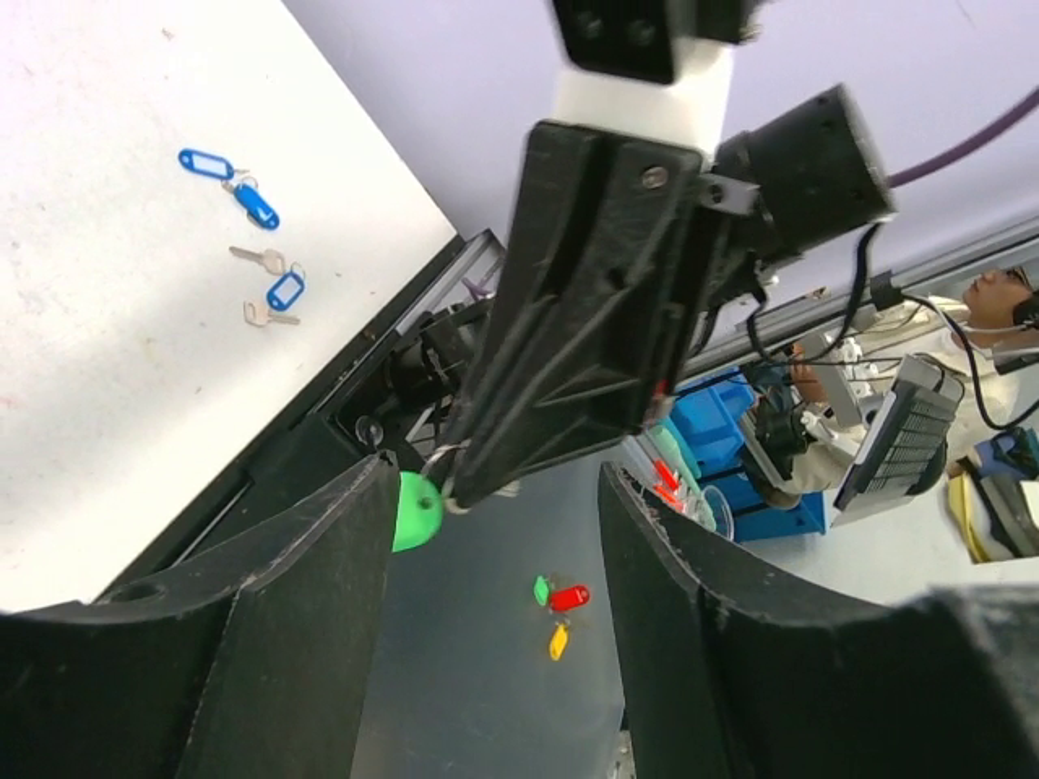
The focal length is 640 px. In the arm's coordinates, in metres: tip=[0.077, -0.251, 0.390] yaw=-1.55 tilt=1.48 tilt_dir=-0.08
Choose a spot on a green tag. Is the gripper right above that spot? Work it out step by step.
Green tag: pixel (419, 507)
Where the gripper would land: (25, 646)
Offset right in the image ≈ 0.010 m
Offset up in the image ≈ 0.003 m
Image right, in the arm's axes = (cos(yaw), sin(yaw)) = (cos(-1.55), sin(-1.55)) = (0.021, -1.000)
Image up, in the arm's axes = (-sin(yaw), cos(yaw)) = (1.000, 0.021)
Move = offset right × image right + offset up × image up = 0.010 × (0.021, -1.000) + 0.003 × (1.000, 0.021) = (0.003, -0.010) m
Target = tip + move = (0.077, -0.251) + (0.003, -0.010) = (0.080, -0.261) m
Distance to move = √(0.003² + (-0.010)²) = 0.010 m
Lined up (within 0.02 m)? 0.010 < 0.02, so yes
